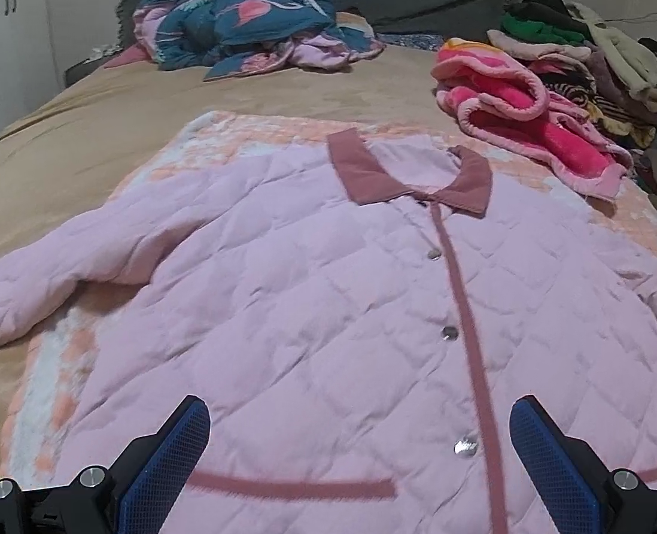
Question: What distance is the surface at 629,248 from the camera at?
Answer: roughly 38.0 cm

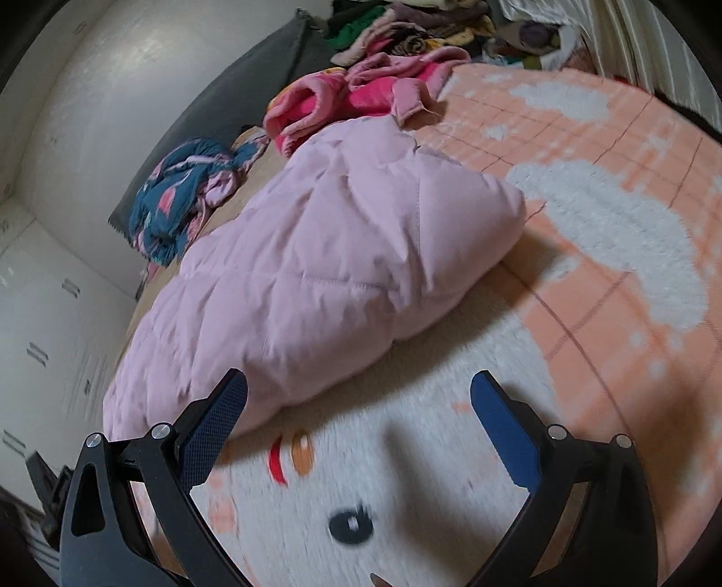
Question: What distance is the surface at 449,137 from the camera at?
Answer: roughly 26.9 cm

